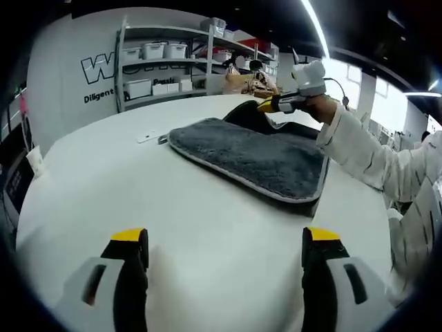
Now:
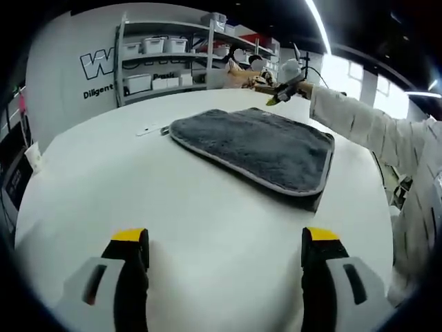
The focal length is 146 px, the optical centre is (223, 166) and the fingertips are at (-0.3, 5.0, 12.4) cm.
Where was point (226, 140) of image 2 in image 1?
[225, 149]
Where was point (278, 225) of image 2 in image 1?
[277, 230]
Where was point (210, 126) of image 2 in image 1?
[208, 135]
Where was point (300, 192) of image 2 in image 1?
[298, 199]
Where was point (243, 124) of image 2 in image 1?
[241, 132]
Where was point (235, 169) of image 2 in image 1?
[234, 178]
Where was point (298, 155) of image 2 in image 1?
[296, 162]
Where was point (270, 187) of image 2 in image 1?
[269, 195]
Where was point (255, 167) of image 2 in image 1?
[254, 175]
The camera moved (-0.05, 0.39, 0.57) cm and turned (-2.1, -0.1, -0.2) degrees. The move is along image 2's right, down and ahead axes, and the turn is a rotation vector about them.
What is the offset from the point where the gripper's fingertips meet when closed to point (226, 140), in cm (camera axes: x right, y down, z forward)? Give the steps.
Same point in image 1: (225, 149)
Lens distortion: small
With the camera's turn undone = (225, 149) rotated by (2.1, 0.1, 0.2) degrees = (225, 144)
Disparity in y = 144 − 140 = 4 px, too small to triangulate
Depth by eye ≈ 26.0 cm
Right of the camera = (x − centre x) × depth / focal length = (226 − 223) × 26.0 / 146 = 0.5 cm
Down from the camera = (y − centre y) × depth / focal length = (140 − 166) × 26.0 / 146 = -4.6 cm
Offset = (right, down, depth) − fingertips = (0.5, -4.6, 26.0) − (-0.3, 5.0, 12.4) = (0.8, -9.6, 13.6) cm
Between the fingers? no
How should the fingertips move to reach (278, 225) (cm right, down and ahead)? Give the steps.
Same point in image 1: (277, 230)
Lens distortion: too large to triangulate
Depth by eye ≈ 14.1 cm
Right of the camera ≈ 5.9 cm
Down from the camera ≈ 6.4 cm
Offset = (right, down, depth) − fingertips = (5.9, 6.4, 14.1) − (-0.3, 5.0, 12.4) = (6.2, 1.4, 1.7) cm
Between the fingers? no
